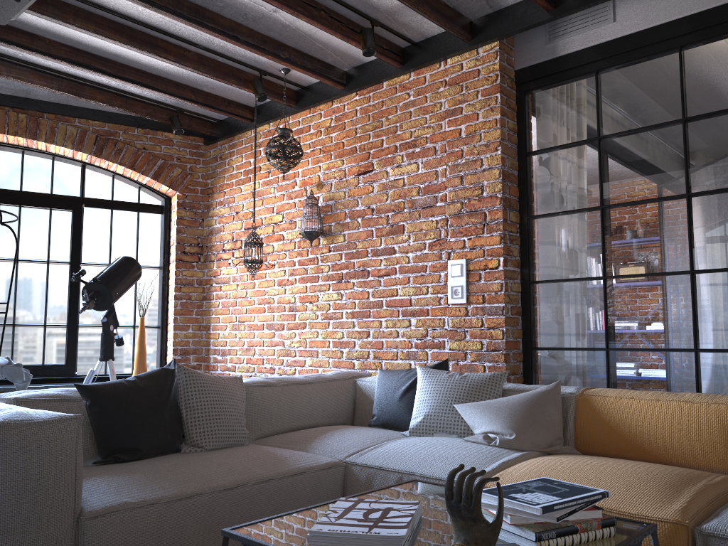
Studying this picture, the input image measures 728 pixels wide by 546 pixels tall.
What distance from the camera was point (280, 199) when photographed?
484cm

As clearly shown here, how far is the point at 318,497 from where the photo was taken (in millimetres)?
2492

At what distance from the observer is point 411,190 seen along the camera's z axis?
397cm

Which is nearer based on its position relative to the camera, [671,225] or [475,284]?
[671,225]

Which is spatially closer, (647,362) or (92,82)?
(647,362)

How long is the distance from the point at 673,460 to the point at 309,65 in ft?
10.2

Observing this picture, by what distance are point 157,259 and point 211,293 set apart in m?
38.1

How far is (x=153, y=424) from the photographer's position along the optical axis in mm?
2551

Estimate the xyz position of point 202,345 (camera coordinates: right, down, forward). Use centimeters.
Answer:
(-138, 58, 540)

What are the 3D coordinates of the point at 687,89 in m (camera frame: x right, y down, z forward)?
(1.59, -0.92, 3.10)

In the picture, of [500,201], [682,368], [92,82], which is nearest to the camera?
[682,368]

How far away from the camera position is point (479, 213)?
3621 mm

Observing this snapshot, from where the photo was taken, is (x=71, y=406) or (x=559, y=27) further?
(x=559, y=27)

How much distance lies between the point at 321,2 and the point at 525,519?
2992 mm

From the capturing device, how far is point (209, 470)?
231cm

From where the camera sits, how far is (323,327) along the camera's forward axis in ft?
14.5

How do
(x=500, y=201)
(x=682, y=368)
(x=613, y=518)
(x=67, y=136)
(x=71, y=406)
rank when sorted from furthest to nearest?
(x=67, y=136) > (x=500, y=201) > (x=682, y=368) > (x=71, y=406) > (x=613, y=518)

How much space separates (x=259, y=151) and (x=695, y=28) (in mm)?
3172

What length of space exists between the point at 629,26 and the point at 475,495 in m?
2.99

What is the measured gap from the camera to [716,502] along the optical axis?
205cm

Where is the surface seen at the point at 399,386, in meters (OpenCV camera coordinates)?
(0.19, 0.57, 3.31)

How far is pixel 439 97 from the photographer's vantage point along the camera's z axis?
12.7 feet

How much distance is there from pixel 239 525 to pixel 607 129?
279 centimetres
